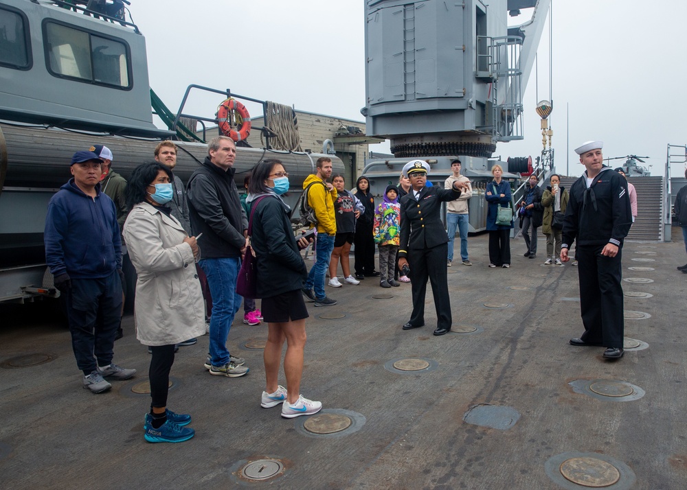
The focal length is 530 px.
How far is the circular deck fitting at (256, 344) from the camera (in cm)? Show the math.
Edge pixels: (244, 344), (265, 344)
True size ≈ 21.7 cm
Apparent size = 265 − 244 = 21 px
Distance = focal length × true size / apparent size = 530 × 21.7 / 21 = 547.7 cm
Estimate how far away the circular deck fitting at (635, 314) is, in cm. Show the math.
Edge pixels: (623, 314), (651, 316)
True size ≈ 31.4 cm
Apparent size = √((651 − 623)² + (316 − 314)²) = 28 px
Distance = focal length × true size / apparent size = 530 × 31.4 / 28 = 594.4 cm
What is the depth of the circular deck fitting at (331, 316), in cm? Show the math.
Edge pixels: (318, 316), (345, 316)
True size ≈ 32.8 cm
Apparent size = 345 − 318 = 27 px
Distance = focal length × true size / apparent size = 530 × 32.8 / 27 = 643.9 cm
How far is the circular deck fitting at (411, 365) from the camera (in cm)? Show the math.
Edge pixels: (392, 364), (429, 364)
True size ≈ 31.8 cm
Apparent size = 429 − 392 = 37 px
Distance = focal length × true size / apparent size = 530 × 31.8 / 37 = 455.5 cm
